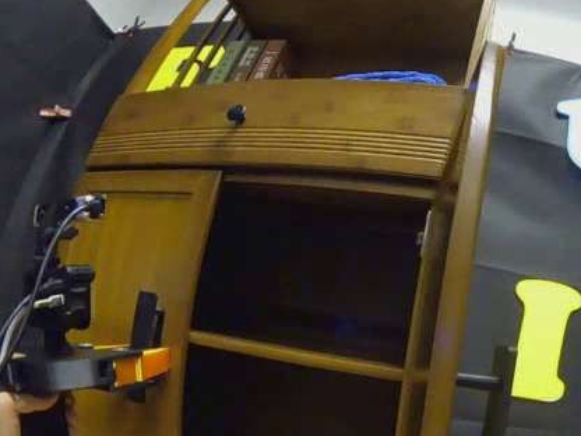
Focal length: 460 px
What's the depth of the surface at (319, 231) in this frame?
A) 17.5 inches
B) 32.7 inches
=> B) 32.7 inches
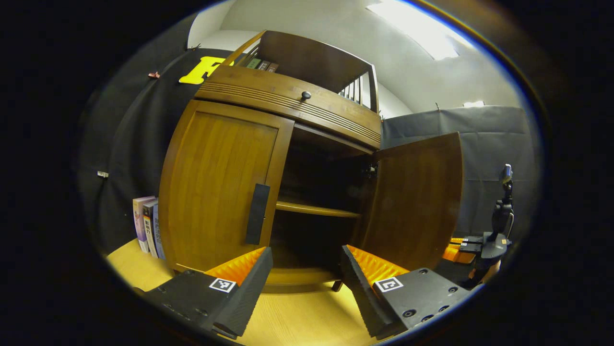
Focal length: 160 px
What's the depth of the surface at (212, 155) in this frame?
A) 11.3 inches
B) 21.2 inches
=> A) 11.3 inches
